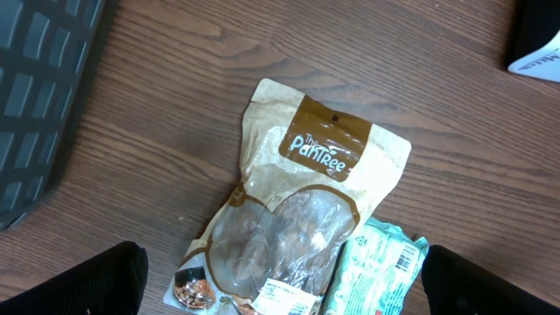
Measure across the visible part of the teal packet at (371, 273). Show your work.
Actual span ≈ 7.1 cm
Edge pixels: (339, 262), (408, 287)
Span in pixels = √((408 − 339)² + (287 − 262)²) = 73 px
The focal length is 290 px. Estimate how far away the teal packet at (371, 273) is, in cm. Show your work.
Distance = focal length × actual span ÷ span in pixels = 290 × 7.1 ÷ 73 = 28.2 cm
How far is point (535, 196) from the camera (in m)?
0.302
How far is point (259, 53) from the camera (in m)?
0.271
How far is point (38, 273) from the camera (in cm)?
26.8
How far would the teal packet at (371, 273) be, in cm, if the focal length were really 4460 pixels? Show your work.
Distance = focal length × actual span ÷ span in pixels = 4460 × 7.1 ÷ 73 = 433.8 cm
